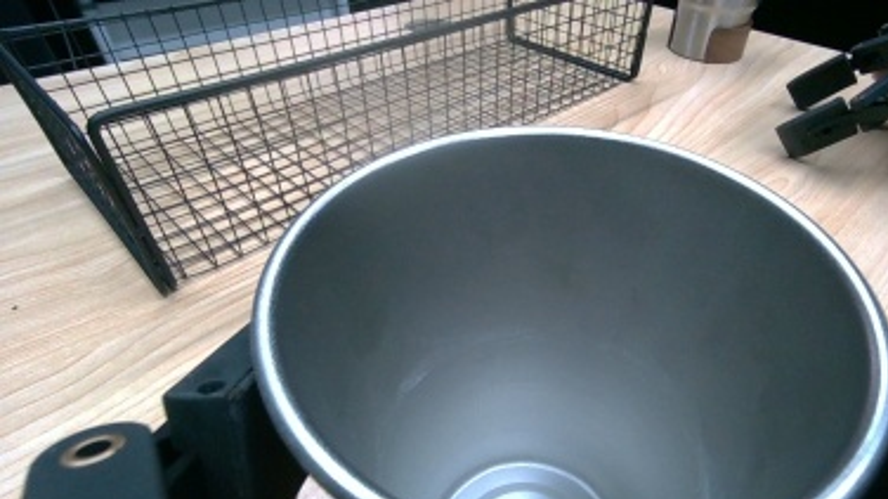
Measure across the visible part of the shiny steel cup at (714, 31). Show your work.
Real size ~ 6.6 cm
Opposite edges: (671, 31), (749, 31)
Size in the image = 749 - 671 = 78 px
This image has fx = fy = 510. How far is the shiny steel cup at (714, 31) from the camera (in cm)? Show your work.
Depth = focal length * real size / size in the image = 510 * 6.6 / 78 = 43.2 cm
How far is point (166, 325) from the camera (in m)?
0.214
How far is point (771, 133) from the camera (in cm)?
36.0
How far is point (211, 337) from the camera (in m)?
0.209
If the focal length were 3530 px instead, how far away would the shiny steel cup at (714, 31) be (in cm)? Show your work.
Depth = focal length * real size / size in the image = 3530 * 6.6 / 78 = 298.7 cm
